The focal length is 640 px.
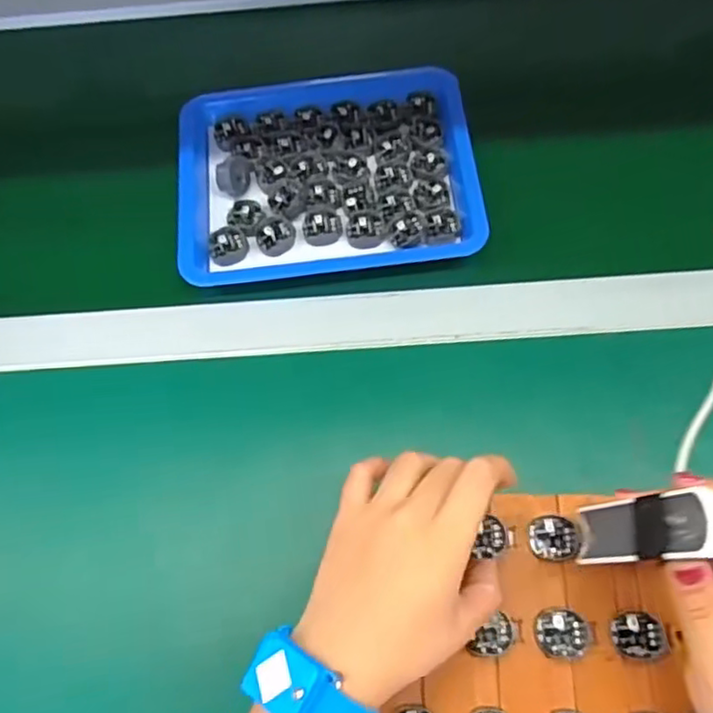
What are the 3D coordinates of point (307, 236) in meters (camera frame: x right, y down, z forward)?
(-0.036, -0.088, 0.468)

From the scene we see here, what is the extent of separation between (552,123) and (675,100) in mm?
235

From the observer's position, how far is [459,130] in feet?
1.566

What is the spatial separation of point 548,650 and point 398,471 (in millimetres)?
130

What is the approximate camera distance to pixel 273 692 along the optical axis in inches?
10.45

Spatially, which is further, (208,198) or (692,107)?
(692,107)

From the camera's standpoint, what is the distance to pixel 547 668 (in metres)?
0.345

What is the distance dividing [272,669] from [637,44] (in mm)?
1202

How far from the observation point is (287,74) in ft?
4.251

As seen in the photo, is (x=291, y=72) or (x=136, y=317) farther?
(x=291, y=72)

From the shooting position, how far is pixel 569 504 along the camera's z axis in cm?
37.5

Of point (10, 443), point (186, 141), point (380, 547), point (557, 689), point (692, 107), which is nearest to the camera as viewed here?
point (380, 547)

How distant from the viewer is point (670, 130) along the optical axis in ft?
3.813

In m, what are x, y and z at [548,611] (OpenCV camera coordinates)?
(0.106, 0.141, 0.353)

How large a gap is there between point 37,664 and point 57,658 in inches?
0.47

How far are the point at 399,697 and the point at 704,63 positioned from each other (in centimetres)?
115.0

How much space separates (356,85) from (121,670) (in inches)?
17.59

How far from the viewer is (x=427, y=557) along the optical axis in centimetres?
28.7

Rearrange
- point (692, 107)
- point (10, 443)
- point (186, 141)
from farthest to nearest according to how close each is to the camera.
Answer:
point (692, 107) → point (186, 141) → point (10, 443)

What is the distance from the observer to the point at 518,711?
339 millimetres

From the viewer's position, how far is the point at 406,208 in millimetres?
468

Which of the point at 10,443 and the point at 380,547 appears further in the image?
the point at 10,443

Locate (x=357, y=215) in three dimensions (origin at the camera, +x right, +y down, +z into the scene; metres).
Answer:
(0.001, -0.103, 0.469)
